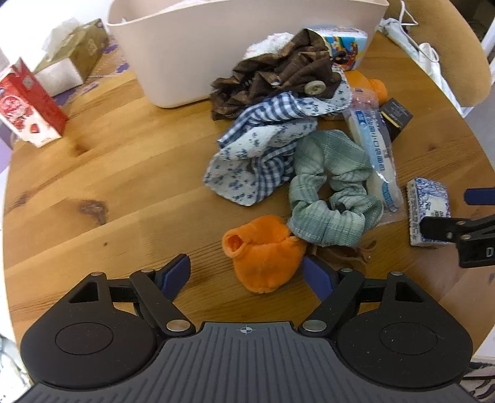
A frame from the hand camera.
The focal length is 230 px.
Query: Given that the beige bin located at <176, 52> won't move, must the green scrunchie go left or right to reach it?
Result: Left.
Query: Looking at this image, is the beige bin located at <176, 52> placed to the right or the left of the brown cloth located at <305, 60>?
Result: Left.
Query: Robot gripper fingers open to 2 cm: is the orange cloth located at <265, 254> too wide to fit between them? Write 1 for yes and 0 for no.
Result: 1
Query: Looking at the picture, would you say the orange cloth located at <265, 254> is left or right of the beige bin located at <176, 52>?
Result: Right.
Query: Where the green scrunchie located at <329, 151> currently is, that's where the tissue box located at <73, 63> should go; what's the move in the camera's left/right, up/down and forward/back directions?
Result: Right by 31.9 cm, down by 16.8 cm and back by 5.8 cm.
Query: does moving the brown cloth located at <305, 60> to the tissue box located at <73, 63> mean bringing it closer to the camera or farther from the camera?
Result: Farther.
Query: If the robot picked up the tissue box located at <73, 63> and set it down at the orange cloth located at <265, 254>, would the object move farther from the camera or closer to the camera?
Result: Closer.
